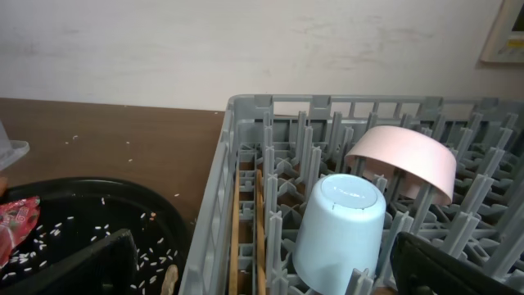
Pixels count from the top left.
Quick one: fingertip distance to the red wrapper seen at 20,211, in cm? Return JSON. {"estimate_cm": 38.1}
